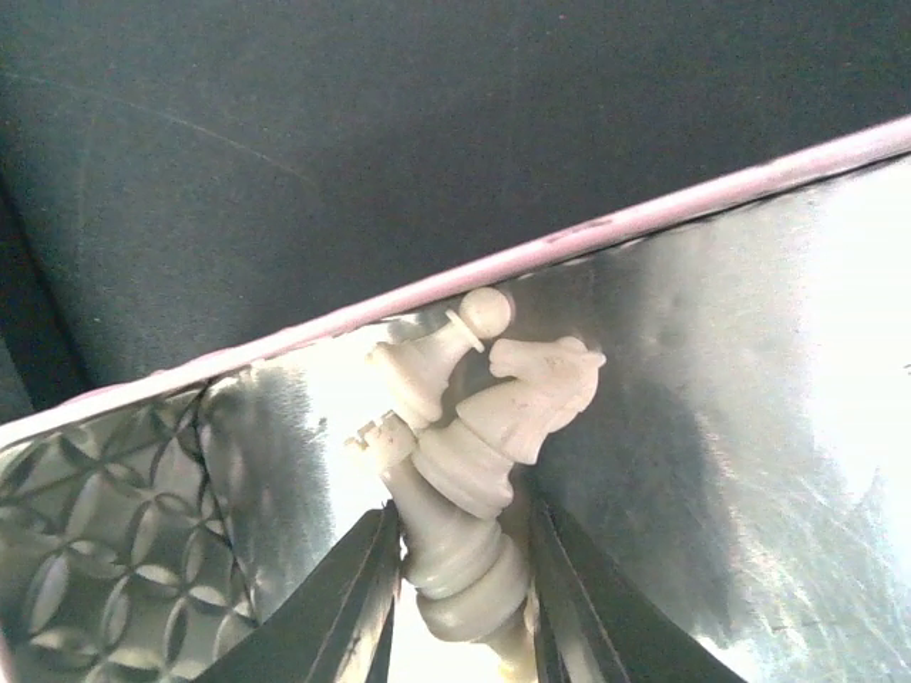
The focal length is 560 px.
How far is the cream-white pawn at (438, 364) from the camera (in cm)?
8.8
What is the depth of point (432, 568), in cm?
8.4
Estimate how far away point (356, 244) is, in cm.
10.1
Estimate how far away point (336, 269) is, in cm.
10.2
